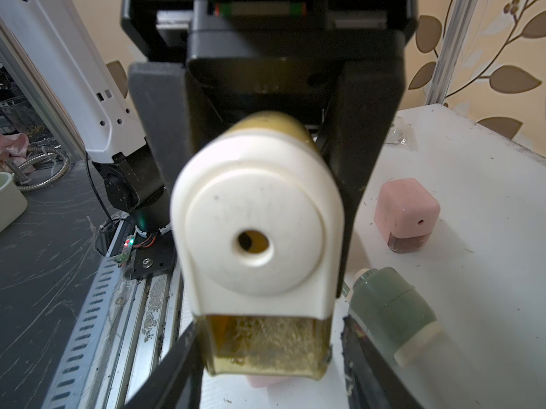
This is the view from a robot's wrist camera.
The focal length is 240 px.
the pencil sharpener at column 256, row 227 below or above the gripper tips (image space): above
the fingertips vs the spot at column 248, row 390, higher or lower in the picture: higher
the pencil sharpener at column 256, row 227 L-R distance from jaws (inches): left 0.2
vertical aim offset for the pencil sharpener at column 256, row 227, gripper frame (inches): up 2.3
